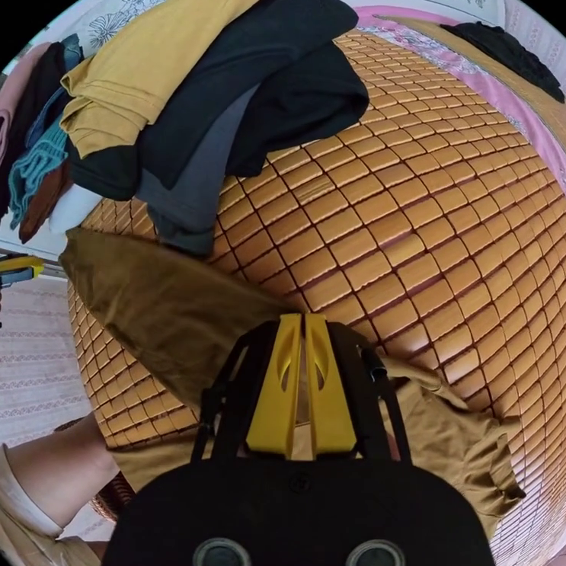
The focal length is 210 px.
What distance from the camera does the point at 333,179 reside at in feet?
0.702

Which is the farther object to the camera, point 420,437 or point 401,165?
point 401,165

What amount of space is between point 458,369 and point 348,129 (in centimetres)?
29.9

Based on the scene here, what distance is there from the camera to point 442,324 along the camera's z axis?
16.2 cm

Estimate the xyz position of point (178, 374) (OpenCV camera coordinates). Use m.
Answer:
(-0.123, 0.101, 0.215)

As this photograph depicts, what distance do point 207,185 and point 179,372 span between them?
0.203 metres

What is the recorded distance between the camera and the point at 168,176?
7.49 inches

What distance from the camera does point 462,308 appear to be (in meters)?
0.159

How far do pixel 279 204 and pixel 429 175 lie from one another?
0.172 meters

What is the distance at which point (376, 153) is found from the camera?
0.687 ft

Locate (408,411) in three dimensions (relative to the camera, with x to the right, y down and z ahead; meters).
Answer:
(0.118, 0.118, 0.152)

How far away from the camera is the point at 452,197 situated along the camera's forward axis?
180 mm

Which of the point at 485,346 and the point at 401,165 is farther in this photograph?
the point at 401,165

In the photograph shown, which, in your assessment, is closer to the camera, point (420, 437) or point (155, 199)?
point (420, 437)

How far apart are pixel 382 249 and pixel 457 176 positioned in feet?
0.473

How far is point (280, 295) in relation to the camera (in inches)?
8.12

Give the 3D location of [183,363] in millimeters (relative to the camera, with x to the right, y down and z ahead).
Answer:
(-115, 87, 215)

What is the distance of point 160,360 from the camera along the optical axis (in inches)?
8.81

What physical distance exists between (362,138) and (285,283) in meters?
0.202

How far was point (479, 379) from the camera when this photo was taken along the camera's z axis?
0.142 meters

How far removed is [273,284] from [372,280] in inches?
3.76
